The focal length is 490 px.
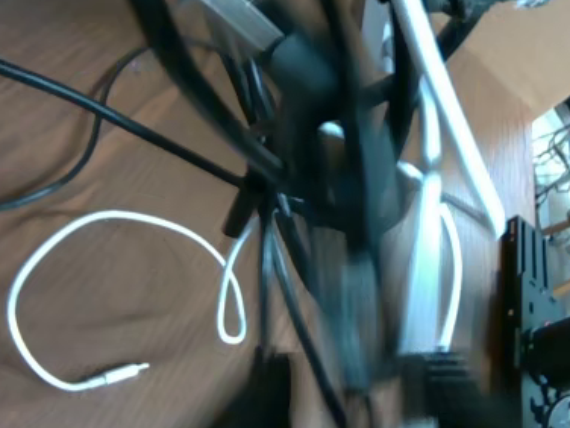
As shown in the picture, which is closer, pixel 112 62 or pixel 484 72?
pixel 112 62

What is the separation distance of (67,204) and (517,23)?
0.74 m

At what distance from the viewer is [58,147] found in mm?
347

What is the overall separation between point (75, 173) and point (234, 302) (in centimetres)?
13.4

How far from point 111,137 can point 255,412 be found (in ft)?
1.09

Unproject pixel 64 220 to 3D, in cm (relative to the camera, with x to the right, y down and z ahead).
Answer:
(-13.3, 0.4, 32.6)

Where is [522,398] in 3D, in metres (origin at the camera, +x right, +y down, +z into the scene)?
(0.217, 0.170, 0.428)

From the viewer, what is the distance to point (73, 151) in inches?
13.85

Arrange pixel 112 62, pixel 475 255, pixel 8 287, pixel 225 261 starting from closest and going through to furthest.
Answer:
pixel 8 287 < pixel 225 261 < pixel 112 62 < pixel 475 255

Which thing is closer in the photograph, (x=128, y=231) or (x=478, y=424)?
(x=478, y=424)

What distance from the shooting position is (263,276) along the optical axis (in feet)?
1.22

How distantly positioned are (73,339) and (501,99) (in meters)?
0.75

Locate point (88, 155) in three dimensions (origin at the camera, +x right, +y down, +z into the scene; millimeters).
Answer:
(-130, -40, 355)

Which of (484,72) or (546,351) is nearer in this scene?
(546,351)

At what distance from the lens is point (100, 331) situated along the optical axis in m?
0.30

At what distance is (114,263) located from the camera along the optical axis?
0.33 metres

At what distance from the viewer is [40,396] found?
0.28 meters

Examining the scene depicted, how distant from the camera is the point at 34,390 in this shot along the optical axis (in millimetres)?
275

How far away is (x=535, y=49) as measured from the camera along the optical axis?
0.78m

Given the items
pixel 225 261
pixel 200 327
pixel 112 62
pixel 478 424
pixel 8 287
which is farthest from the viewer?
pixel 112 62

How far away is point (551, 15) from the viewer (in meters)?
0.73

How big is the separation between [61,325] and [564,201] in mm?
2713

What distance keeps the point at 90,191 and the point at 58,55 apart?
11.4cm
